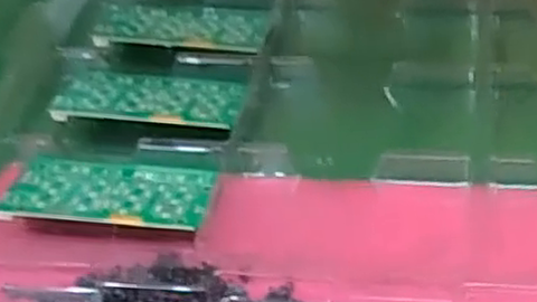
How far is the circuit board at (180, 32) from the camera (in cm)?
46.3
